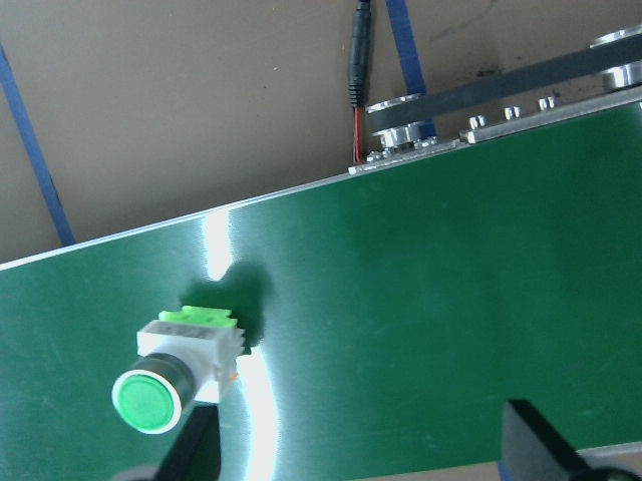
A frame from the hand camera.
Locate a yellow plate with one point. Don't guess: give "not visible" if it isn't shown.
not visible
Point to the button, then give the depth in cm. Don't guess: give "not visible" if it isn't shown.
<180, 363>, 20.6 cm
